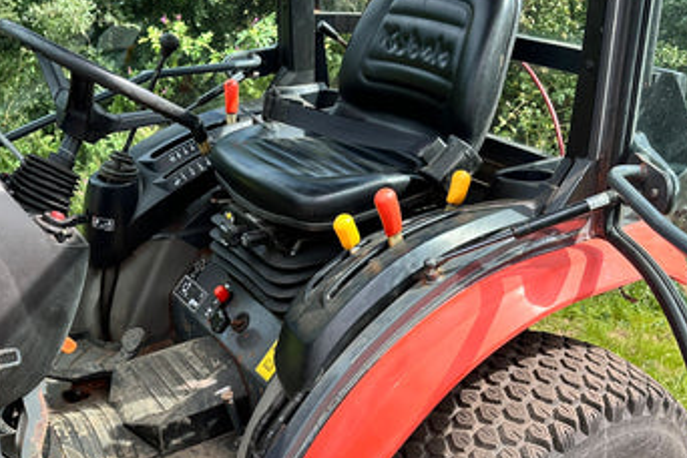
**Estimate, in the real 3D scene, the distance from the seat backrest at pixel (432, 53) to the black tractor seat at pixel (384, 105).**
18 cm

